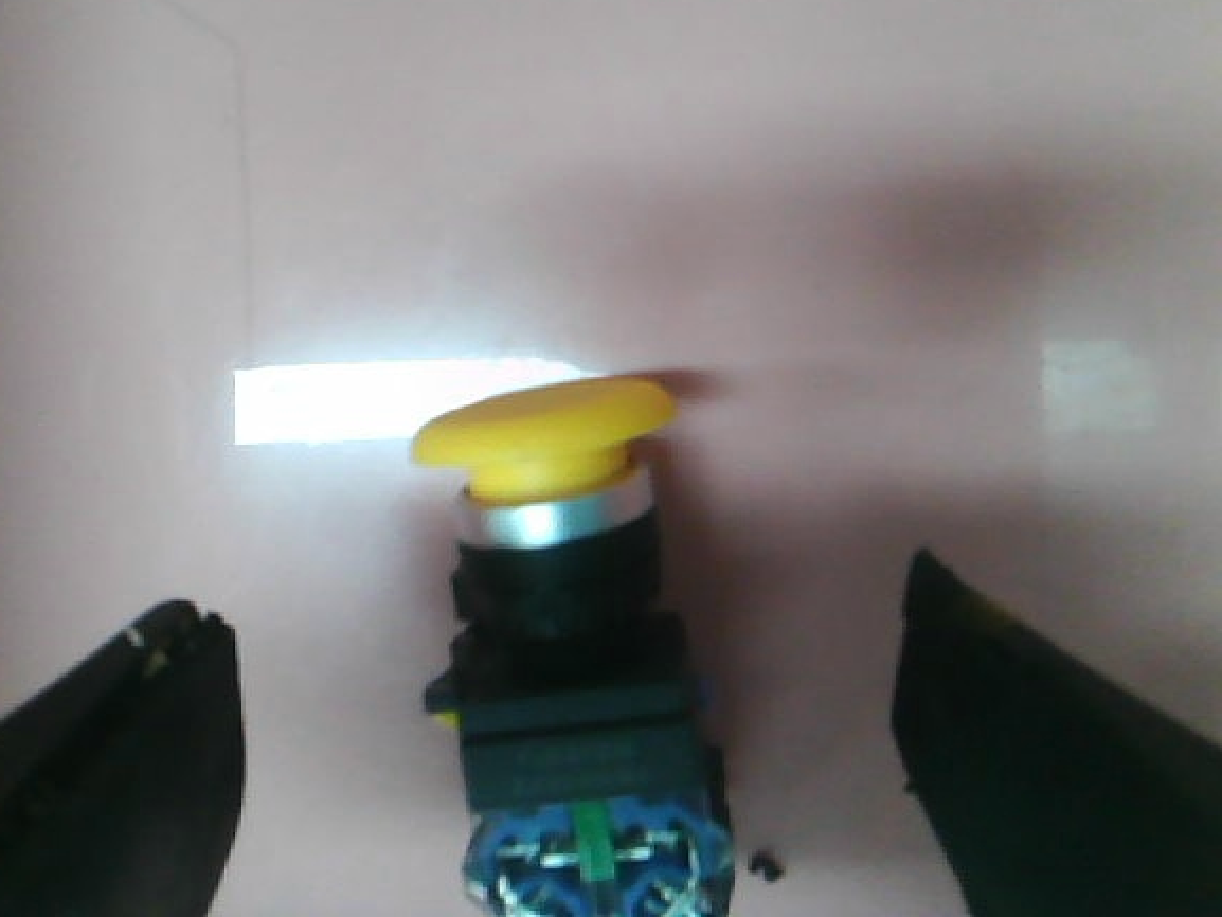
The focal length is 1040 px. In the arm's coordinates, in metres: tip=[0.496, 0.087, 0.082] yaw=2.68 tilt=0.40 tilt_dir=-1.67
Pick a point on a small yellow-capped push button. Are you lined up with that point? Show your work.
Small yellow-capped push button: pixel (530, 445)
Spot straight below the gripper: (593, 620)
Error right in the image ≈ -0.008 m
Error up in the image ≈ 0.024 m
Image right, in the arm's axes = (cos(yaw), sin(yaw)) = (cos(2.68), sin(2.68)) = (-0.895, 0.445)
Image up, in the arm's axes = (-sin(yaw), cos(yaw)) = (-0.445, -0.895)
Move = error right · image right + error up · image up = -0.008 · (-0.895, 0.445) + 0.024 · (-0.445, -0.895) = (-0.004, -0.025) m
Target = tip + move = (0.496, 0.087) + (-0.004, -0.025) = (0.492, 0.062) m
Length of the move = √((-0.004)² + (-0.025)²) = 0.025 m
Lined up (within 0.02 m)? 0.025 ≥ 0.02, so no
